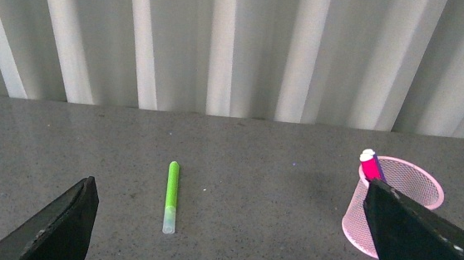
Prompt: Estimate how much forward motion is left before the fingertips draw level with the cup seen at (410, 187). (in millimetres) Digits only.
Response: 239

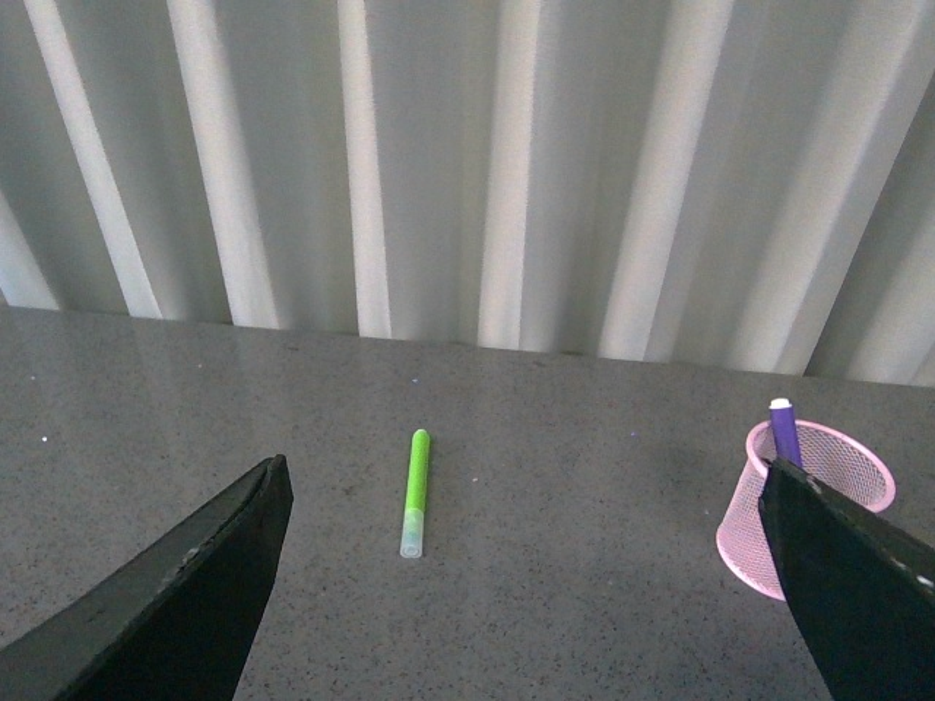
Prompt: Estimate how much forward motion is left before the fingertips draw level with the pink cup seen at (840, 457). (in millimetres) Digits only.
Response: 243

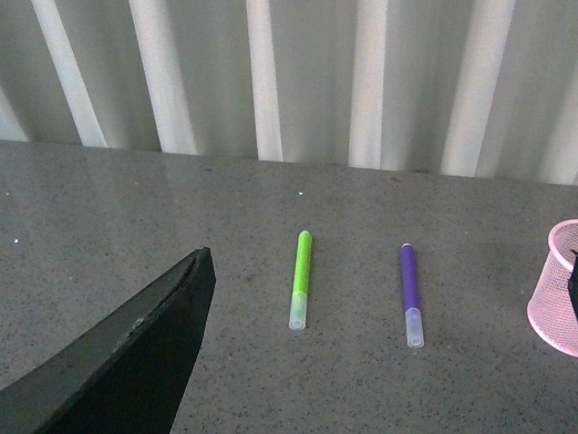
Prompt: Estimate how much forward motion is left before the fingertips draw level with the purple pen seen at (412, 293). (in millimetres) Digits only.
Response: 259

